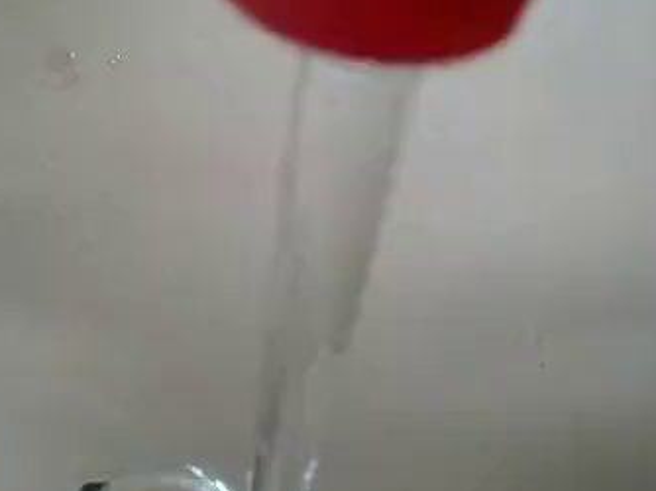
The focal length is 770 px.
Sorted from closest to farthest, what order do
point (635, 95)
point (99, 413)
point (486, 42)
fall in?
point (486, 42) → point (99, 413) → point (635, 95)

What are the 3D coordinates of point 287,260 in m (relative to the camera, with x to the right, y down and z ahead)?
(-0.017, 0.006, 0.310)

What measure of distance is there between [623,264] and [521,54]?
0.321ft

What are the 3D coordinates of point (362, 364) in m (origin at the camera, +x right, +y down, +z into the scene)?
(0.013, 0.047, 0.305)

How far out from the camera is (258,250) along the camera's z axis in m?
0.310

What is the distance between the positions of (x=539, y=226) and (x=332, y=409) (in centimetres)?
11.3

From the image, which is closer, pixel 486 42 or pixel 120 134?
pixel 486 42

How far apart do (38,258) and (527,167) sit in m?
0.205

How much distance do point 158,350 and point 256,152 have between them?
91 millimetres

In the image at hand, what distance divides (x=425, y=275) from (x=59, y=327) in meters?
0.149

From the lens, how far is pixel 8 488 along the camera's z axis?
27.9 centimetres

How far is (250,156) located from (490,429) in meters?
0.145

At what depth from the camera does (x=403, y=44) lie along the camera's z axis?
183mm

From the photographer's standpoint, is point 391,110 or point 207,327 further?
point 391,110

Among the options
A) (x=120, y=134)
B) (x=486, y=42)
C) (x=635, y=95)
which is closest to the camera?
(x=486, y=42)

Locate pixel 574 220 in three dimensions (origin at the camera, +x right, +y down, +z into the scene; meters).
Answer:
(0.099, -0.010, 0.328)

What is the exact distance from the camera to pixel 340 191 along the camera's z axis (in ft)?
1.046

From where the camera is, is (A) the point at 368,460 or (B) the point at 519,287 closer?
(A) the point at 368,460

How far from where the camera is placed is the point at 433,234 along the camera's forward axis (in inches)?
12.58

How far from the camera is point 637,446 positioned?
31.1 cm

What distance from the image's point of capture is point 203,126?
318 millimetres

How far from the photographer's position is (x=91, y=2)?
0.324 meters

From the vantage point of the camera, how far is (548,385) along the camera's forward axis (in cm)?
31.2
